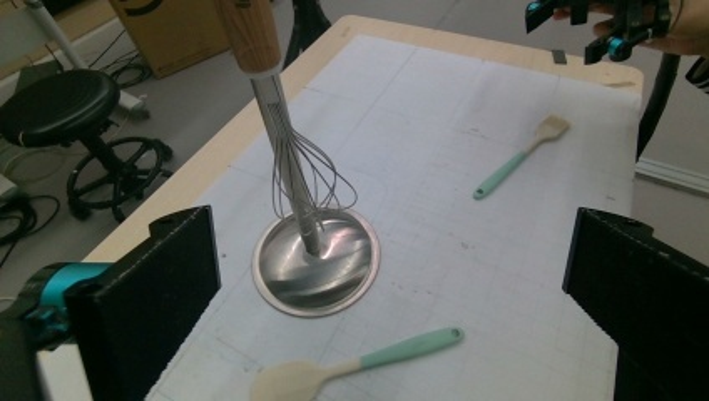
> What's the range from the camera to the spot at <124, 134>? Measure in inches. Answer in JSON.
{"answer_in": 61.7}
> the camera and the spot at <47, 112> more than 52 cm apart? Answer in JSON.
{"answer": true}
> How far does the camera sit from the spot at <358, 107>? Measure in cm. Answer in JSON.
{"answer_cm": 58.0}
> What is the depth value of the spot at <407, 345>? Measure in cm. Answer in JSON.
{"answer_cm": 35.2}
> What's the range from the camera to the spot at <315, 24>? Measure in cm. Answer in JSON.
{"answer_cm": 144.3}
